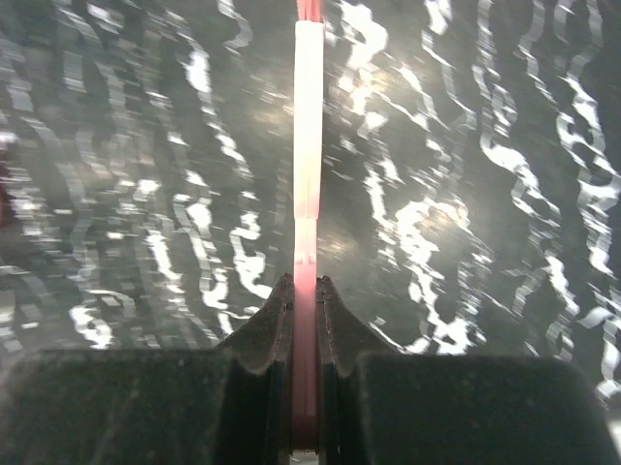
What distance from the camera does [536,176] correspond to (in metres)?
0.288

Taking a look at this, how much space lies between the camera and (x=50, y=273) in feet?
1.120

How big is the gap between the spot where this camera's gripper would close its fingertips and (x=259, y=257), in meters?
0.179

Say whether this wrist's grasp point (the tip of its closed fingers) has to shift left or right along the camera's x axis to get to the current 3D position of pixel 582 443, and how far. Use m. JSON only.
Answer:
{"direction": "right", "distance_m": 0.023}

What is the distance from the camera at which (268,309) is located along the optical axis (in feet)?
0.349

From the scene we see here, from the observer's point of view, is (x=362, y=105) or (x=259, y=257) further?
(x=259, y=257)

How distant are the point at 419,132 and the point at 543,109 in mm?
90

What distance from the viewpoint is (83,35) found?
28.3 centimetres

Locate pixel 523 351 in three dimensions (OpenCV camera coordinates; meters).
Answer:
(0.186, 0.101, 0.330)

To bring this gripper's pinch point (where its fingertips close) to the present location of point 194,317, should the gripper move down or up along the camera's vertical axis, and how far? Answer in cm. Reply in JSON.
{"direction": "down", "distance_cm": 5.4}

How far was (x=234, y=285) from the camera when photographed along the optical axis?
13.06 inches

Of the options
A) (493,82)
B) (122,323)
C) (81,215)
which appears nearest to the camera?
(493,82)

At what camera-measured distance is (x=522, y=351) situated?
33.0 cm

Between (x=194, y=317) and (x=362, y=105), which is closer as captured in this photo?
(x=362, y=105)

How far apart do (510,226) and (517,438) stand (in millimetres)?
306

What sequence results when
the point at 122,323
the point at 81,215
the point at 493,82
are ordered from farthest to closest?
1. the point at 122,323
2. the point at 81,215
3. the point at 493,82

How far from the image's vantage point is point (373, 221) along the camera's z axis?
1.007ft

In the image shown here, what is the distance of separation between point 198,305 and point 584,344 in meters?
0.339

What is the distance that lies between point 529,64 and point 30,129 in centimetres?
38.7

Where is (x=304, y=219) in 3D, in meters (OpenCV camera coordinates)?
(-0.002, -0.006, 0.129)

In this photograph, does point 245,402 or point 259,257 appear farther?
point 259,257

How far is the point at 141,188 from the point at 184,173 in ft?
0.132

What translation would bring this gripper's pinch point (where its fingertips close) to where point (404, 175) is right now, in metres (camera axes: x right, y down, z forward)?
(0.074, -0.067, 0.146)

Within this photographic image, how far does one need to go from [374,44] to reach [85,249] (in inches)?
11.50

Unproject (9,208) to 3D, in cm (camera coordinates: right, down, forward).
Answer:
(-26.2, -2.4, 32.7)

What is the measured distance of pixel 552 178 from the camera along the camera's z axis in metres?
0.288

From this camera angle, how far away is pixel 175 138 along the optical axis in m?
0.299
